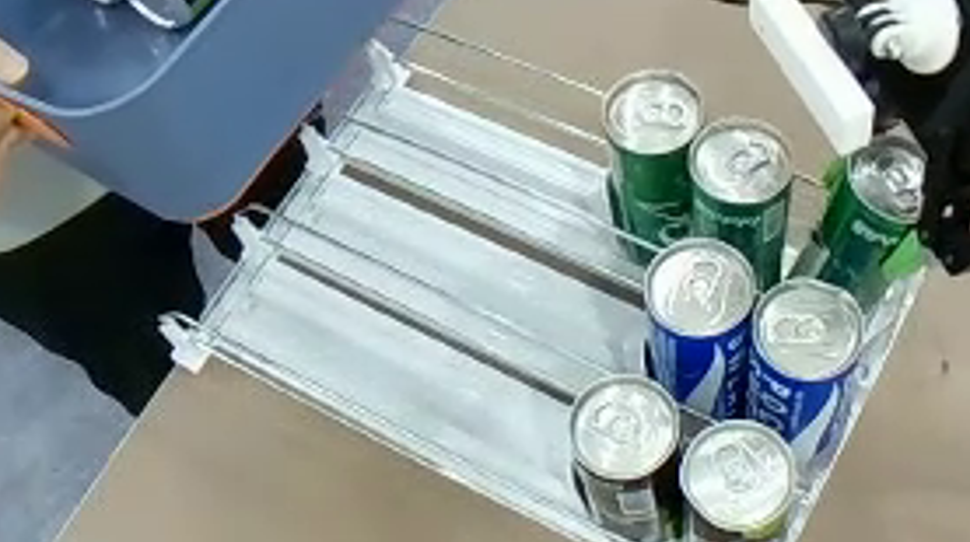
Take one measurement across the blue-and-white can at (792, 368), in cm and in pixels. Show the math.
Actual size ≈ 4.5 cm
Edge pixels: (755, 359), (850, 383)
Apparent size = √((850 − 755)² + (383 − 359)²) = 98 px
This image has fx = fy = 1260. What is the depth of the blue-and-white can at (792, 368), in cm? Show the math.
Distance from the camera = focal length × actual size ÷ apparent size = 1260 × 4.5 ÷ 98 = 57.9 cm
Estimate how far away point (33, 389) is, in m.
1.776
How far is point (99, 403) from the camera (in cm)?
175.4
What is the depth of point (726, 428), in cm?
56.4
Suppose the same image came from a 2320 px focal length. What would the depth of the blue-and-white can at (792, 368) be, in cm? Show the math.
Distance from the camera = focal length × actual size ÷ apparent size = 2320 × 4.5 ÷ 98 = 106.5 cm
